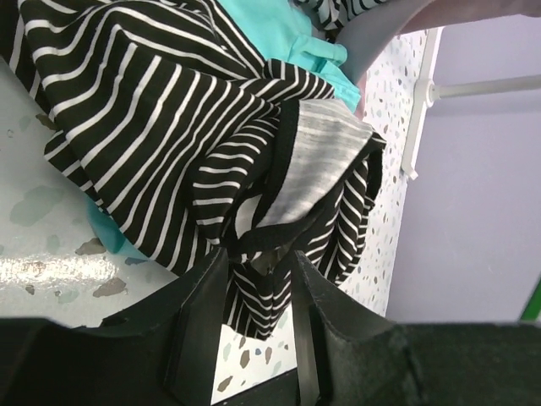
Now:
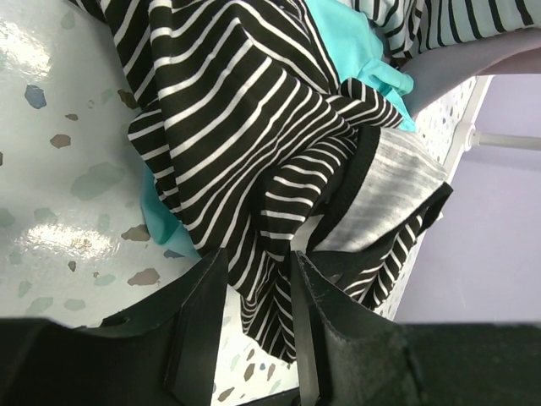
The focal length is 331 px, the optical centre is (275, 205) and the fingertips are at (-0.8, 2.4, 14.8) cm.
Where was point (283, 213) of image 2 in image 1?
[212, 199]
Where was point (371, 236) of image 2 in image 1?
[305, 204]
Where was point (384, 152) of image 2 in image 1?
[306, 123]
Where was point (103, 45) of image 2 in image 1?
[8, 74]
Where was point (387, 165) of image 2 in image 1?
[312, 134]
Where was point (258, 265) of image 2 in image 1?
[203, 253]
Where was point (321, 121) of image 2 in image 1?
[238, 106]
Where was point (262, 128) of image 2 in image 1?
[168, 124]
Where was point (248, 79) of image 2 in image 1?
[140, 80]
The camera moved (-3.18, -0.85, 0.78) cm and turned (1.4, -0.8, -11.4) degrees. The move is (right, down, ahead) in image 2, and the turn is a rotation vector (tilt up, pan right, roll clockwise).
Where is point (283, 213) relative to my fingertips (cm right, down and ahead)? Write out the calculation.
Same point in image 1: (212, 199)
Lens distortion: small
With the camera's turn undone = (212, 199) rotated by (-1.4, 0.8, 11.4) degrees = (218, 195)
Shift in x = 218 − 283 = -65 px
Pixels from centre = 218 − 275 = -57 px
Depth = (focal length × move right − pixels from centre × move ahead) ÷ shift = (331 × (-3.18) − (-57) × 0.78) ÷ (-65) = (-1052.58 − (-44.46)) ÷ (-65) = -1008.12 ÷ (-65) = 15.5 cm
Right of the camera = (x − centre x) × depth ÷ focal length = (283 − 275) × 15.5 ÷ 331 = 0.4 cm
Down from the camera = (y − centre y) × depth ÷ focal length = (213 − 205) × 15.5 ÷ 331 = 0.4 cm
From the fingertips = (right, down, depth) − fingertips = (0.4, 0.4, 15.5) − (-0.8, 2.4, 14.8) = (1.2, -2.0, 0.7) cm
Between the fingers? no
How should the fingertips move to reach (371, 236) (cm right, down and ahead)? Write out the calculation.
Same point in image 1: (305, 204)
Lens distortion: small
With the camera's turn undone = (305, 204) rotated by (-1.4, 0.8, 11.4) degrees = (308, 218)
Shift in x = 308 − 371 = -63 px
Pixels from centre = 308 − 275 = 33 px
Depth = (focal length × move right − pixels from centre × move ahead) ÷ shift = (331 × (-3.18) − 33 × 0.78) ÷ (-63) = (-1052.58 − 25.74) ÷ (-63) = -1078.32 ÷ (-63) = 17.1 cm
Right of the camera = (x − centre x) × depth ÷ focal length = (371 − 275) × 17.1 ÷ 331 = 5.0 cm
Down from the camera = (y − centre y) × depth ÷ focal length = (236 − 205) × 17.1 ÷ 331 = 1.6 cm
From the fingertips = (right, down, depth) − fingertips = (5.0, 1.6, 17.1) − (-0.8, 2.4, 14.8) = (5.8, -0.8, 2.3) cm
Between the fingers? no
